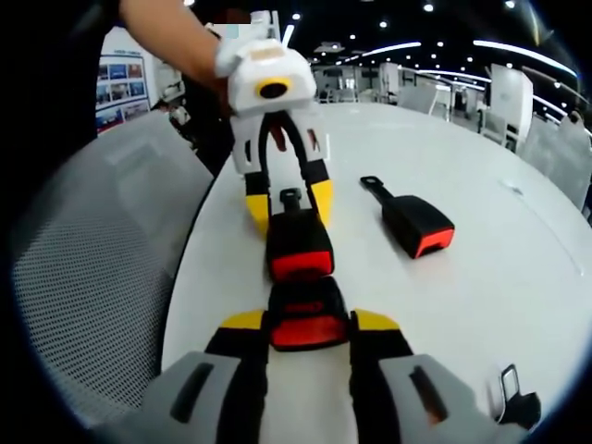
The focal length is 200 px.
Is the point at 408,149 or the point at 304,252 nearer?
the point at 304,252

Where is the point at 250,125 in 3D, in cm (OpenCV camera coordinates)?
(-5.0, -9.6, 16.3)

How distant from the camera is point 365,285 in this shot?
0.474ft

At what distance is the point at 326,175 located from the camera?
18.3 cm

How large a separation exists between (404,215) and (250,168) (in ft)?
0.492

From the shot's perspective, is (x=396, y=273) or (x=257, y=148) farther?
(x=257, y=148)

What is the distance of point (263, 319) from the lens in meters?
0.096

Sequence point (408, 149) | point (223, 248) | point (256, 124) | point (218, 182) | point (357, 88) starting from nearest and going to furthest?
point (256, 124)
point (223, 248)
point (218, 182)
point (408, 149)
point (357, 88)

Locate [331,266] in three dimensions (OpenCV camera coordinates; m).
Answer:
(0.022, 0.030, 0.143)

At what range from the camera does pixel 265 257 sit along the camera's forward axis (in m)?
0.180

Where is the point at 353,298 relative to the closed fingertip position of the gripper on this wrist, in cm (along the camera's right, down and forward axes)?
(3.5, -0.7, 1.2)

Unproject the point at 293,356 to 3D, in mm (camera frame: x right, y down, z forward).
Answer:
(-6, 86, 108)

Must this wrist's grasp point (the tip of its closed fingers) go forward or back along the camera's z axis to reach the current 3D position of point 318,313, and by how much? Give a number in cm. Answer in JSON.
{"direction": "back", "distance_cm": 2.2}

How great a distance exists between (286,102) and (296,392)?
21.5cm

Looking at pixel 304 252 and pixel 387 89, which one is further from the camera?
pixel 387 89

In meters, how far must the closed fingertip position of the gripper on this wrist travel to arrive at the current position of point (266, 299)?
0.038

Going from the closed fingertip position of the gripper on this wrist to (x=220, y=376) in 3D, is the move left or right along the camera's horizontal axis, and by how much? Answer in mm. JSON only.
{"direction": "left", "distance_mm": 32}

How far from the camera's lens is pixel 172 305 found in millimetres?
141

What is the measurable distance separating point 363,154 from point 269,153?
0.209m

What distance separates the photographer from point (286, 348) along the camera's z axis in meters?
0.101

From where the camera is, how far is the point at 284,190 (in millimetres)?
262

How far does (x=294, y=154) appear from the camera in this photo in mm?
396

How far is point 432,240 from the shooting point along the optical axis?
5.55 inches

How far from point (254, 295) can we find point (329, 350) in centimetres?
7.3

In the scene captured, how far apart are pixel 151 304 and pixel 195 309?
57mm

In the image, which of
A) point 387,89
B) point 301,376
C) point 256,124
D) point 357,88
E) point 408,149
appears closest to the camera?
point 301,376

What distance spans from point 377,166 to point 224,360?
34.3 cm
